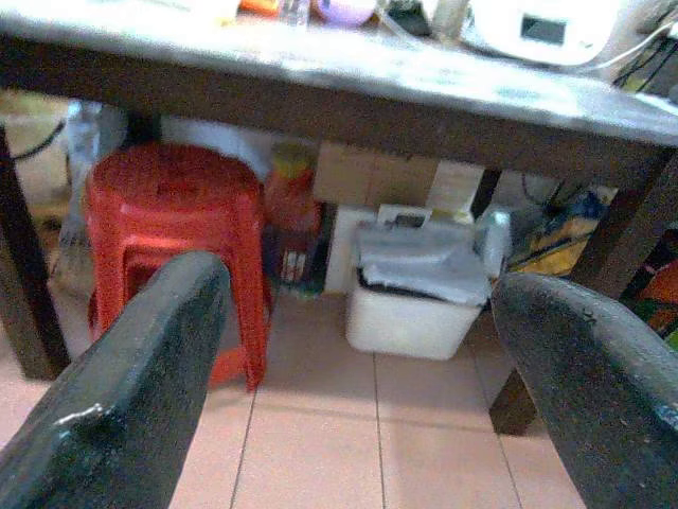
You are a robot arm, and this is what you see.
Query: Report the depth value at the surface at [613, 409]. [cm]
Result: 6.7
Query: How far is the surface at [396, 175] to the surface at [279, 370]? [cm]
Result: 54.6
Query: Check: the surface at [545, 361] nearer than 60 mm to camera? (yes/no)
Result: No
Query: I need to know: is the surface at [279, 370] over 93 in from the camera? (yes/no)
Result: No
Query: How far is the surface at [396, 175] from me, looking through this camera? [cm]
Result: 106.7
